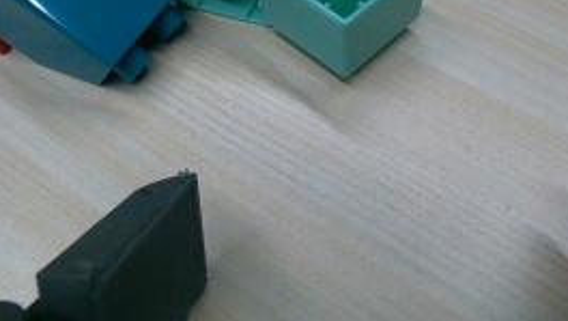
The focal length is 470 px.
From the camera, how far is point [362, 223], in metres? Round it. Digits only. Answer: 0.11
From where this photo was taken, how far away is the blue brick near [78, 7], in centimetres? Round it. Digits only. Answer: 12
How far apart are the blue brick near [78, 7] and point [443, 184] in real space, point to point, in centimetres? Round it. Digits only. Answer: 10
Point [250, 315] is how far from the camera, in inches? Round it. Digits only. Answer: 4
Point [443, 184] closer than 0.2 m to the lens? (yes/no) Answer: Yes
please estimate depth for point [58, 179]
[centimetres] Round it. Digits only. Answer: 12
